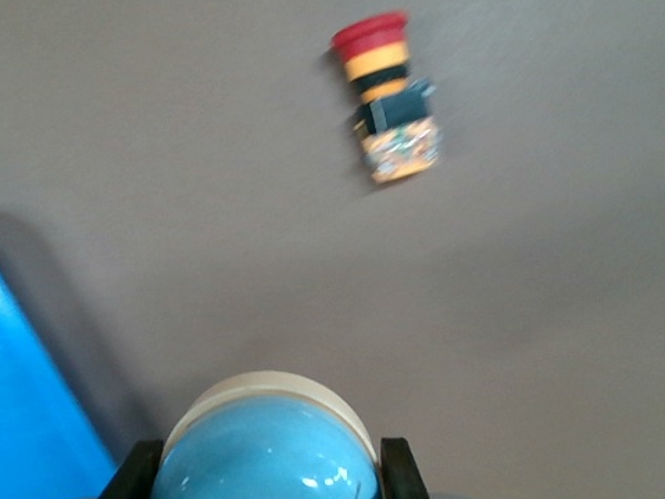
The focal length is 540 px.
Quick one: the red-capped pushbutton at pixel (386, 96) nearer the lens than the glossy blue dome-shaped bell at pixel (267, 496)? No
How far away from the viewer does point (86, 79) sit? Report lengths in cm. 28.4 cm
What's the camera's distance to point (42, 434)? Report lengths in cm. 30.2 cm
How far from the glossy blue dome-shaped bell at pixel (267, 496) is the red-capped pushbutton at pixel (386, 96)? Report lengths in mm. 201 mm
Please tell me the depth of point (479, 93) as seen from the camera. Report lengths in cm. 29.5 cm
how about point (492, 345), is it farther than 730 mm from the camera No
